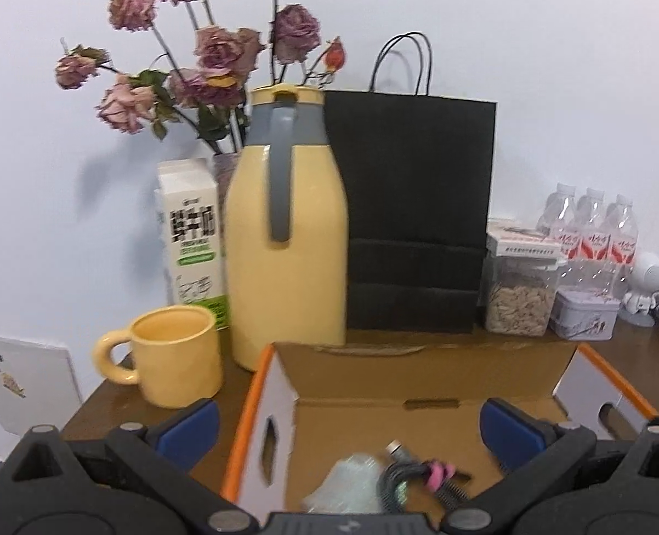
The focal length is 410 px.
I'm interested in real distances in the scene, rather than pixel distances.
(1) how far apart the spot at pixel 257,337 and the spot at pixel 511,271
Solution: 34.7 cm
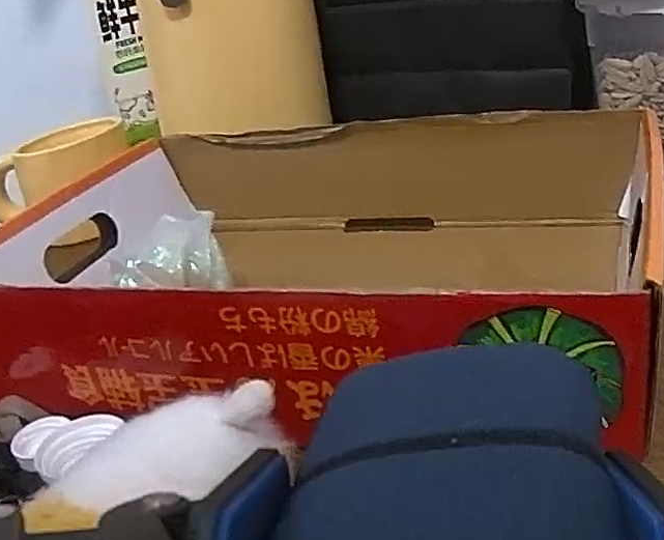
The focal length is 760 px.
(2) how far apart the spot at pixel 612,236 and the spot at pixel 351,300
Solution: 22.9 cm
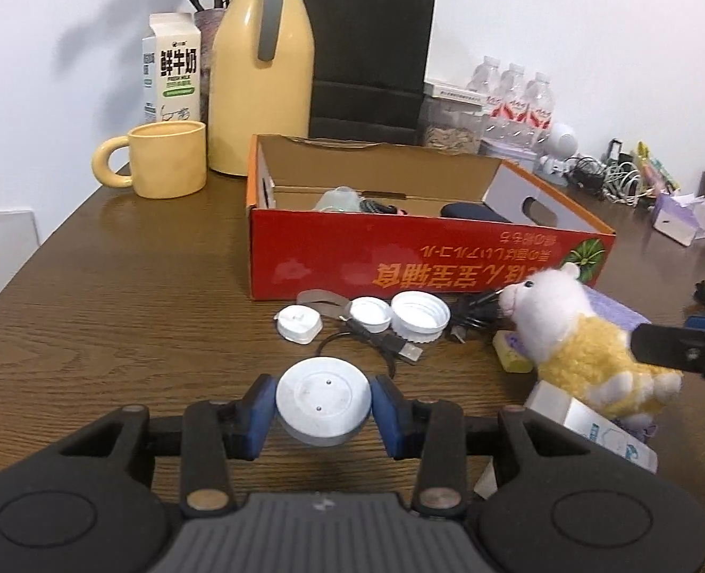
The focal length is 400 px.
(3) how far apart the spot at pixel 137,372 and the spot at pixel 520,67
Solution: 81.8 cm
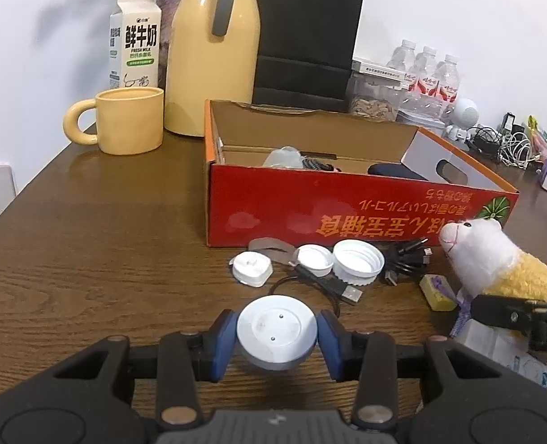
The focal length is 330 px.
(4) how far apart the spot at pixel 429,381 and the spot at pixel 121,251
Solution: 23.2 cm
